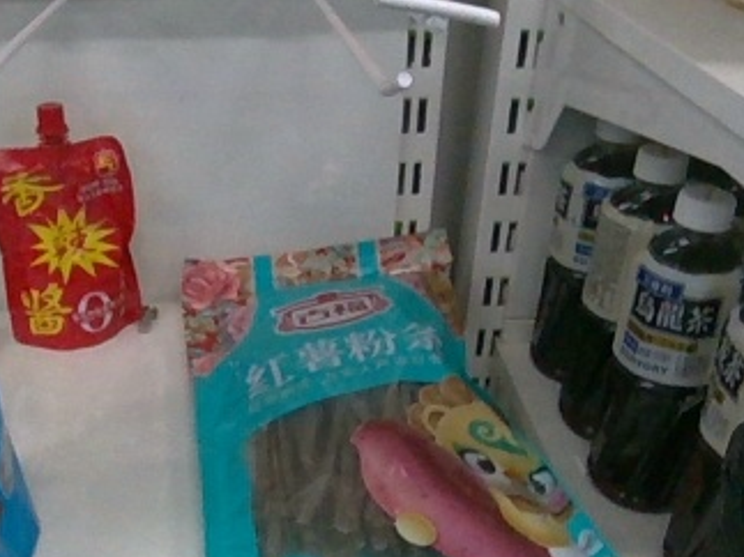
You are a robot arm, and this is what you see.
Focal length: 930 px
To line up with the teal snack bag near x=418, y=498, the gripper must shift right.
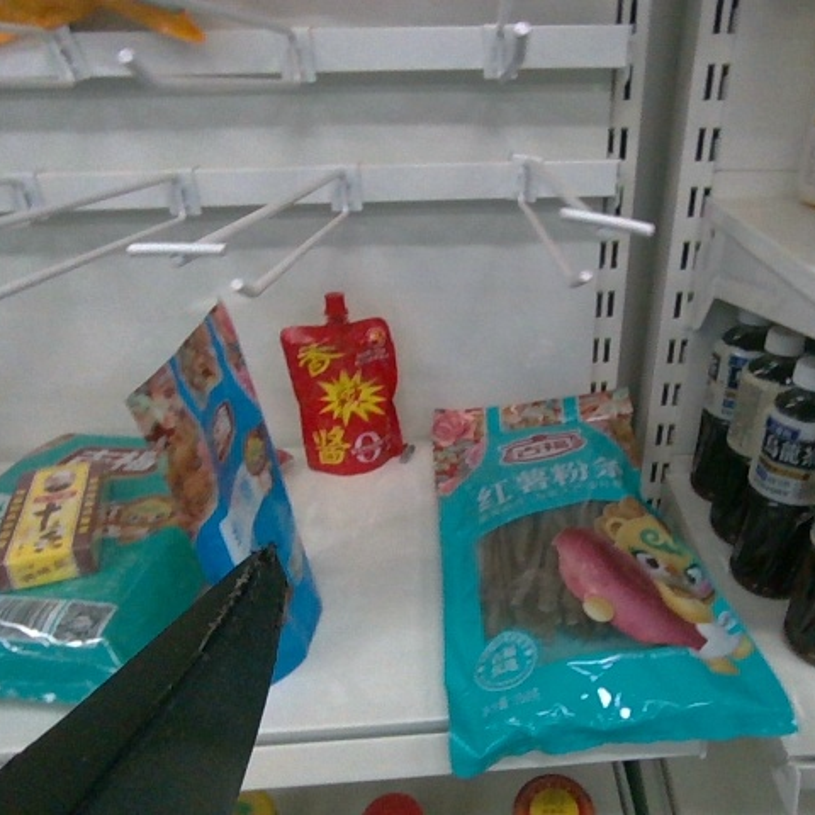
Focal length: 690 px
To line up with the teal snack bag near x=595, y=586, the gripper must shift right.
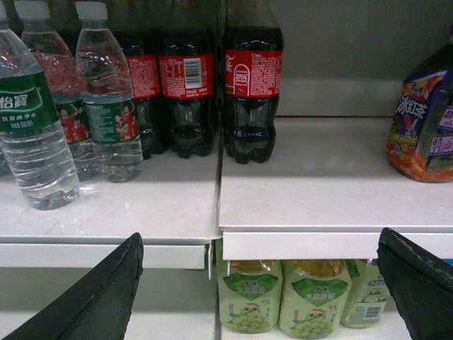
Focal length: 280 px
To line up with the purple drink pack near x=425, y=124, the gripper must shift right.
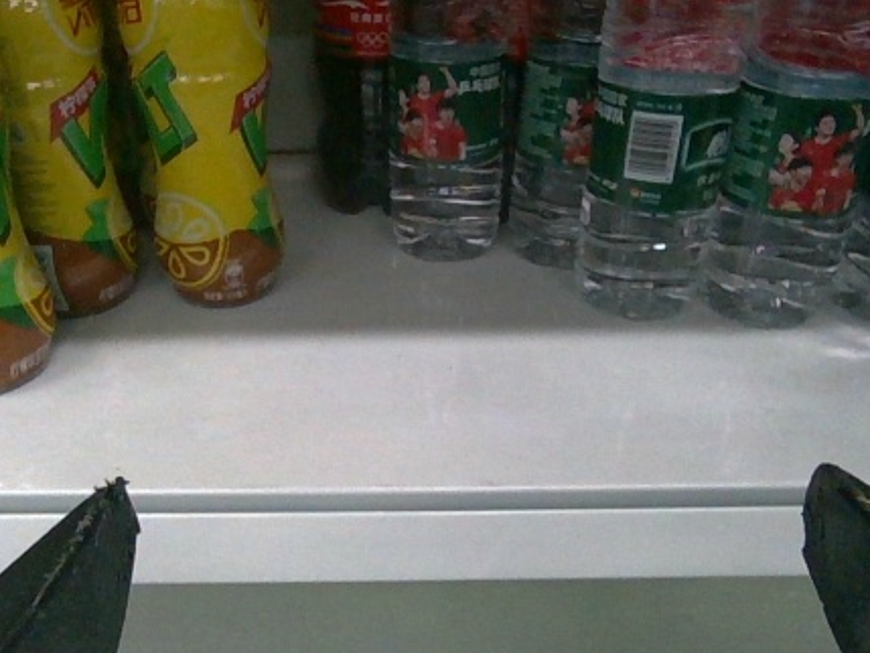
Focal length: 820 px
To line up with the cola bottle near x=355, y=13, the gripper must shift left.
